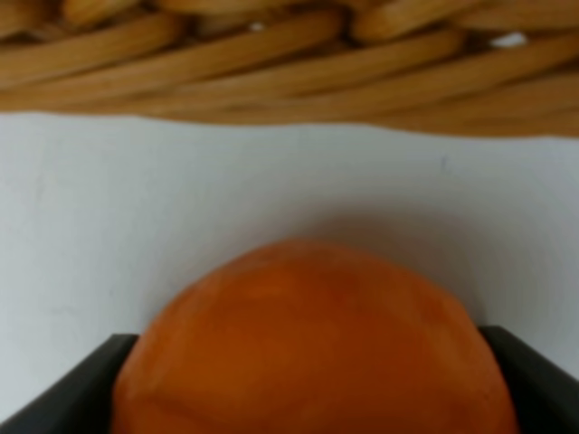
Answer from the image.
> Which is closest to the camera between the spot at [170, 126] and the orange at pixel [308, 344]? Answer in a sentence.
Between the spot at [170, 126] and the orange at pixel [308, 344], the one closer to the camera is the orange at pixel [308, 344].
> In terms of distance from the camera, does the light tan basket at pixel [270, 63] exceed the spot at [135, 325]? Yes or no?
no
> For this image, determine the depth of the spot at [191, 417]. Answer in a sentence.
From the look of it, the spot at [191, 417] is 78mm from the camera.
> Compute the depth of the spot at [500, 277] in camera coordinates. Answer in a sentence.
Along the camera's viewing axis, the spot at [500, 277] is 131mm out.
